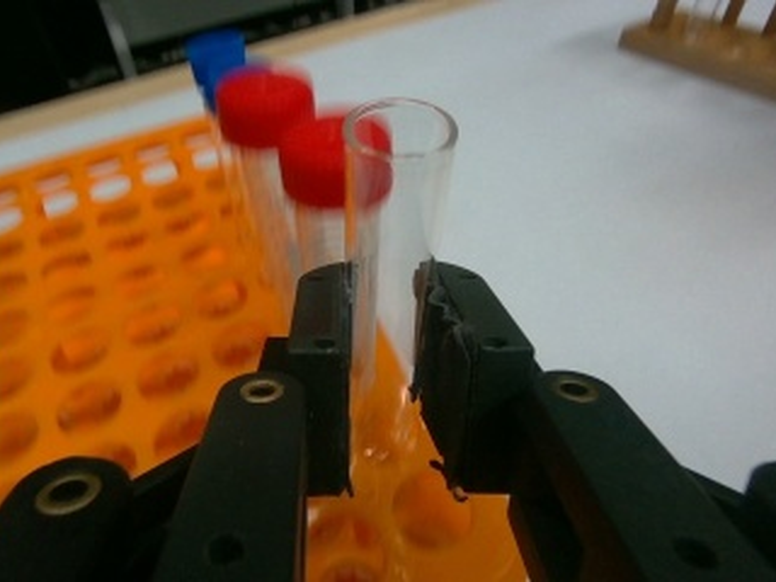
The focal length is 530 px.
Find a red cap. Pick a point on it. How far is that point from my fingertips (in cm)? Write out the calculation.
Where the fingertips would meet: pixel (382, 327), depth: about 11.4 cm
Red cap: pixel (263, 98), depth: about 10.7 cm
Ahead = object depth - fingertip depth = 10.7 - 11.4 = -0.7 cm
Right of the fingertips: about -2.5 cm
Down from the fingertips: about -4.7 cm
Total distance = sqrt(ahead^2 + right^2 + down^2) = sqrt((-0.7)^2 + (-2.5)^2 + (-4.7)^2) = 5.4 cm
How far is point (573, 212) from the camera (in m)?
0.27
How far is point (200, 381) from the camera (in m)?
0.15
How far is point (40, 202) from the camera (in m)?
0.23
